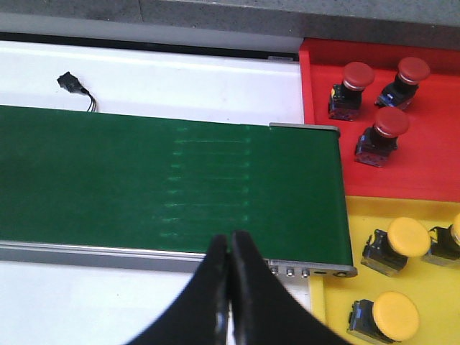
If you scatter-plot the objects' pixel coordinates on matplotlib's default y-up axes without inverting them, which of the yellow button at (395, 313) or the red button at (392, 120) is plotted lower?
The red button.
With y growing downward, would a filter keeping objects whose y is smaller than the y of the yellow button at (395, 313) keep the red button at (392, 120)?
Yes.
